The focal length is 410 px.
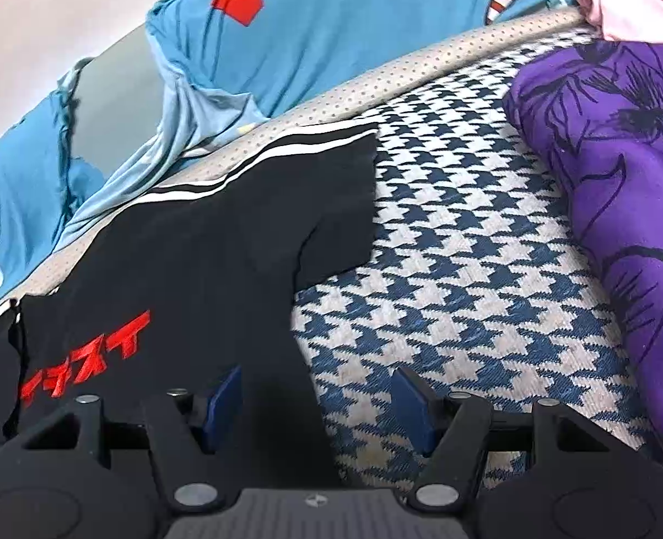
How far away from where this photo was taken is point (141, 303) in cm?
28.3

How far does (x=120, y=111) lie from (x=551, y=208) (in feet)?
1.28

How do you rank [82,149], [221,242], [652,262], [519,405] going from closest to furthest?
1. [652,262]
2. [519,405]
3. [221,242]
4. [82,149]

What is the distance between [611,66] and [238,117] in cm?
31.5

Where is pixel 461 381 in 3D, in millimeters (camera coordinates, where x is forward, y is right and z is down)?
(174, 59, 50)

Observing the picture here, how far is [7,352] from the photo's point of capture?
30.4 centimetres

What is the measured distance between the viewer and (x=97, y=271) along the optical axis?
1.056 ft

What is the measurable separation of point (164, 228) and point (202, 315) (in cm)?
10.7

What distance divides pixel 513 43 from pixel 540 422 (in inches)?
15.08

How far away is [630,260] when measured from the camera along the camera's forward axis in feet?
0.42

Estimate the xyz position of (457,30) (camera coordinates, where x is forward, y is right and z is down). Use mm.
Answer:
(348, 128, -238)

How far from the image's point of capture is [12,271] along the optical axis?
0.42m

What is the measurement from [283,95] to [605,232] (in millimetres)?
315

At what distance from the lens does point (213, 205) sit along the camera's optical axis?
31.4cm

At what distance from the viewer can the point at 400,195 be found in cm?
25.9

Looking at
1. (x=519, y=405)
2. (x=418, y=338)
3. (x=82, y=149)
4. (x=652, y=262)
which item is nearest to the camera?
(x=652, y=262)

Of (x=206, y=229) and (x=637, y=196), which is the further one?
(x=206, y=229)

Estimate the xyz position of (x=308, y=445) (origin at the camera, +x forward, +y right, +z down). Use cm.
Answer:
(17.7, -1.0, 8.1)

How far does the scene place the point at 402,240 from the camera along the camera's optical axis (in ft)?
0.78

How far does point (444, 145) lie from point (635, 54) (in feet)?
0.50

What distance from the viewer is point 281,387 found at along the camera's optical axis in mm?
202

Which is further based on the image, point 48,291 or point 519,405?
point 48,291

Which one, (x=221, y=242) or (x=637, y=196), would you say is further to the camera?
(x=221, y=242)
